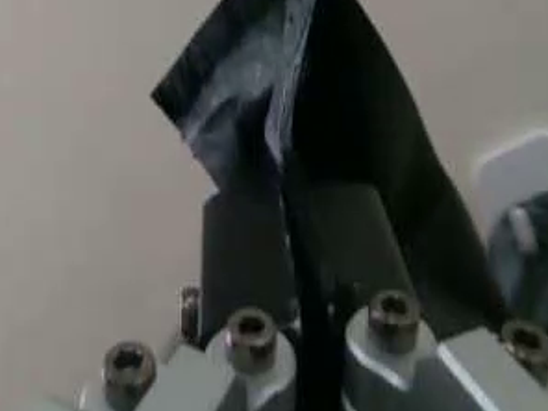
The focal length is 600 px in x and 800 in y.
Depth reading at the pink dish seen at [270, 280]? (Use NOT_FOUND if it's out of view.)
NOT_FOUND

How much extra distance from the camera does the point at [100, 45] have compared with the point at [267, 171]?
About 393 millimeters.

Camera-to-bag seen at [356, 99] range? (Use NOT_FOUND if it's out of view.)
I'd estimate 137 millimeters.

